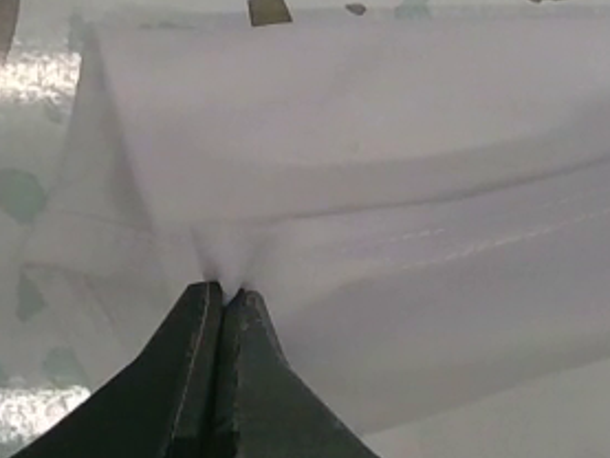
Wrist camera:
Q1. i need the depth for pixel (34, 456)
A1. approximately 3.1 inches

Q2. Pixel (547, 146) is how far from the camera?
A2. approximately 9.0 inches

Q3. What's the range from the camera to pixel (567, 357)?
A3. approximately 9.3 inches

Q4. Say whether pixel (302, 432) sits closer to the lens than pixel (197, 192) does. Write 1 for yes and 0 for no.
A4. 1

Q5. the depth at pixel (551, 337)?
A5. approximately 9.3 inches

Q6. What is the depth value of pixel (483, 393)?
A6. approximately 9.4 inches

